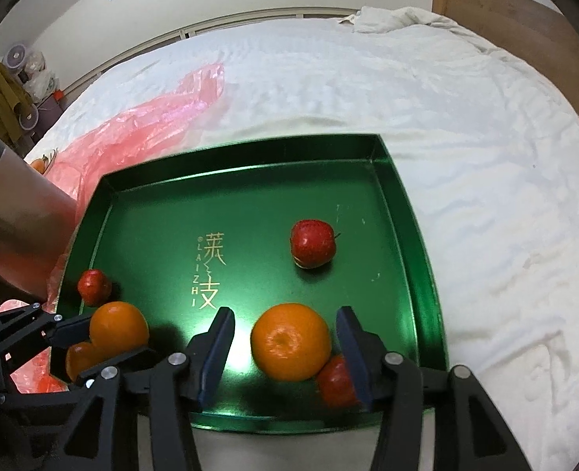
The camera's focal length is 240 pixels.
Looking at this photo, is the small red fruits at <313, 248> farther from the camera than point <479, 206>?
Nope

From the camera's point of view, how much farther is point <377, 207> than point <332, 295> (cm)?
Measured from the camera, point <377, 207> sits behind point <332, 295> by 3.6 cm.

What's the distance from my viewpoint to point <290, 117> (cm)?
Point <290, 117> appears at a camera distance of 26.4 cm.

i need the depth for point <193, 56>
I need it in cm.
Seen from the camera, point <193, 56> lies at a depth of 53.5 cm.

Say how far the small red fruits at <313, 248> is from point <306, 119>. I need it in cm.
Measured in 3D, the distance from the small red fruits at <313, 248> to point <306, 119> is 17.9 cm.

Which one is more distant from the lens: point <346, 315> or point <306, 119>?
For point <346, 315> versus point <306, 119>, the deeper object is point <306, 119>.

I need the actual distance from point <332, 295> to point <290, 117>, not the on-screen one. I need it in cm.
Measured point to point, point <332, 295> and point <290, 117> are 21.2 cm apart.

